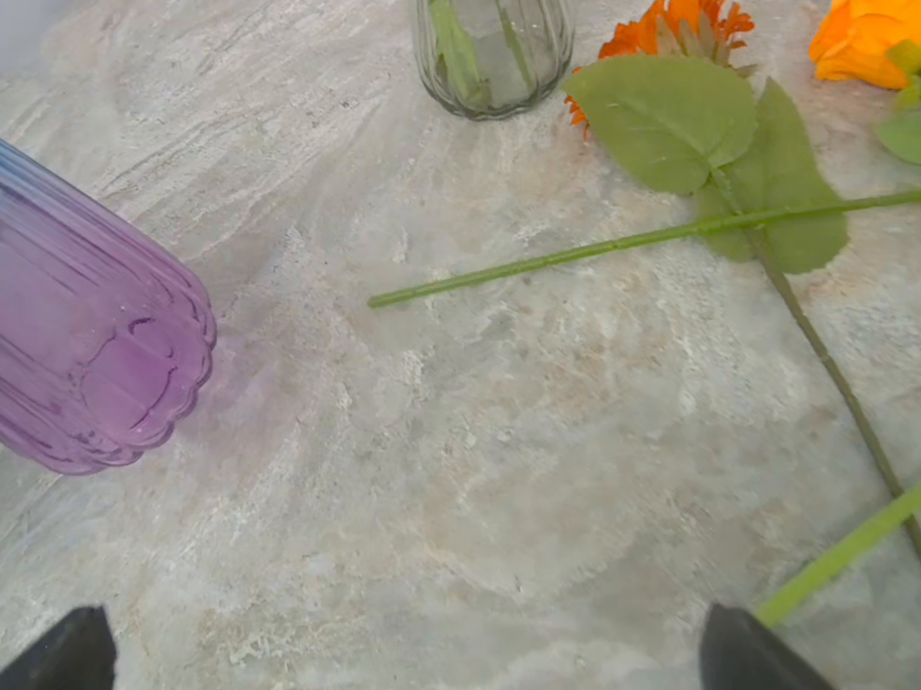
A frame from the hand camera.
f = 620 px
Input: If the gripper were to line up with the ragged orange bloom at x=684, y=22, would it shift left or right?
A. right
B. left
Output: A
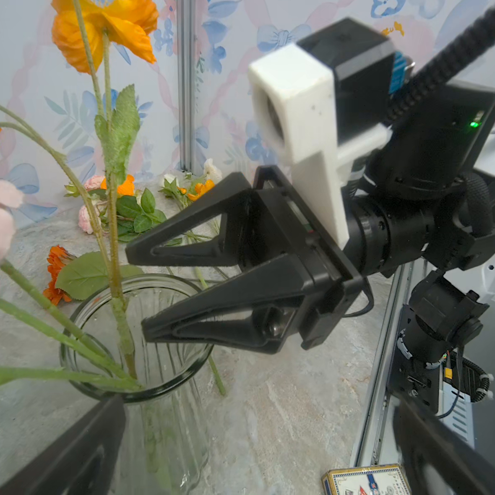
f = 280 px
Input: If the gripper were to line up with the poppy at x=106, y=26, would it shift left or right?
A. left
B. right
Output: A
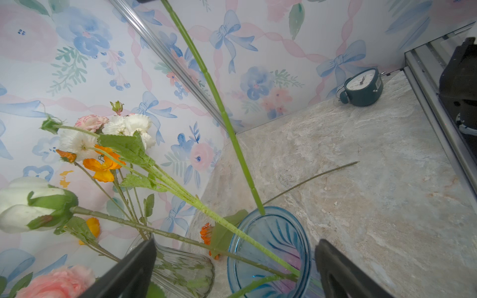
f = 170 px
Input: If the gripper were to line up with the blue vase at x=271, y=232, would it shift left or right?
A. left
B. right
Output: B
